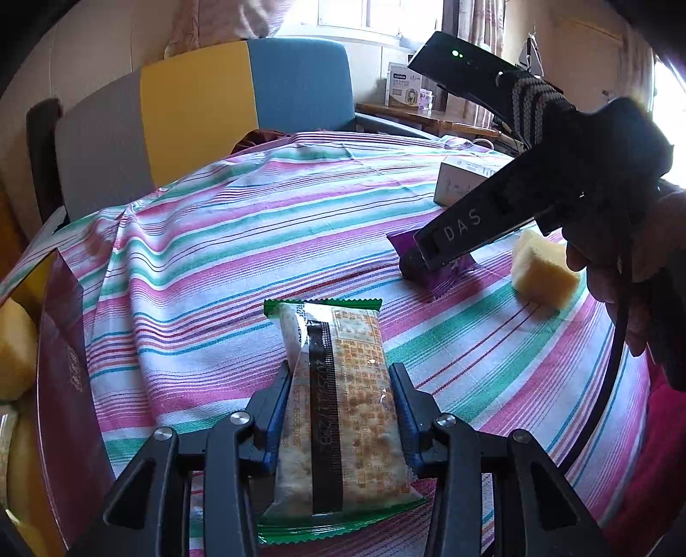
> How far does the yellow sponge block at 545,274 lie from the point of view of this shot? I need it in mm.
about 152 millimetres
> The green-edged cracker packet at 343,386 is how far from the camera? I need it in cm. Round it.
about 9 centimetres
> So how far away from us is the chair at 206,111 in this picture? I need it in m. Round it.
about 0.58 metres
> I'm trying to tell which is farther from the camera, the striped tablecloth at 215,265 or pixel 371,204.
pixel 371,204
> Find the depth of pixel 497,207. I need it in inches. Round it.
about 3 inches
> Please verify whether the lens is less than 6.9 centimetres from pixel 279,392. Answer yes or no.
no
